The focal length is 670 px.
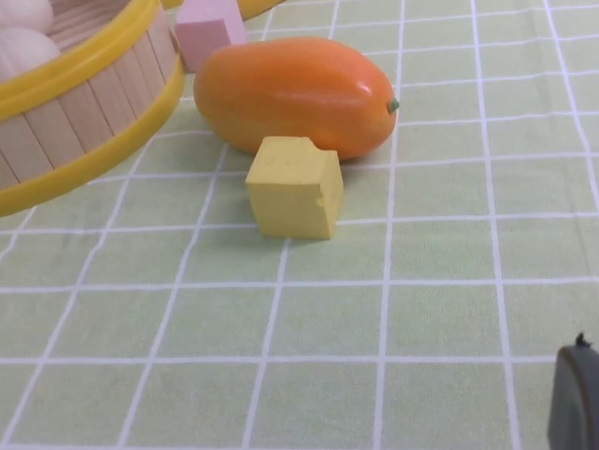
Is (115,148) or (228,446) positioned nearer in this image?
(228,446)

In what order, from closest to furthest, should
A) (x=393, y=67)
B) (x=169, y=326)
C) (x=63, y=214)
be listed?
(x=169, y=326) < (x=63, y=214) < (x=393, y=67)

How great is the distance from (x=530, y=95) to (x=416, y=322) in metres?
0.168

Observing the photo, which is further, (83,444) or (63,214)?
(63,214)

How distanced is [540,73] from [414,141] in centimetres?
9.1

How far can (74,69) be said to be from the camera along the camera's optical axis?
0.351 m

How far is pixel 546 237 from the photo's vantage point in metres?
0.290

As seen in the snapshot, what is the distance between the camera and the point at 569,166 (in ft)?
1.046

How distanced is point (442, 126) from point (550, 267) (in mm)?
114

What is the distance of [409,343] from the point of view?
0.269 meters

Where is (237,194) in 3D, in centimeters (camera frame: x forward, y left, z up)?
(35.4, 3.2, 1.6)

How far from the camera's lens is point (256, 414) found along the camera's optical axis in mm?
260

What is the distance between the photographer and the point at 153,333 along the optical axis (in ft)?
0.979

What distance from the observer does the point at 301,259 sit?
312 millimetres

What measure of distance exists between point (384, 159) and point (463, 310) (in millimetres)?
108

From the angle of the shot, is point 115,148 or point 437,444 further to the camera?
point 115,148

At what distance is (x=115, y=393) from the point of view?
28.0cm

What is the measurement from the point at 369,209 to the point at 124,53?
158 millimetres

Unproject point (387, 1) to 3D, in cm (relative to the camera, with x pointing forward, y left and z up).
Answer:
(47.6, -6.3, 15.9)

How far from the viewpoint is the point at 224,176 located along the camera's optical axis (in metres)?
0.366

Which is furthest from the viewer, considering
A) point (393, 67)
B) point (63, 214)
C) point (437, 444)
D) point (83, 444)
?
point (393, 67)

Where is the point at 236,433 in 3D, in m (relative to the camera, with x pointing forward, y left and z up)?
(0.256, 0.024, -0.079)

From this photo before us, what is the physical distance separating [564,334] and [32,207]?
28.0 cm
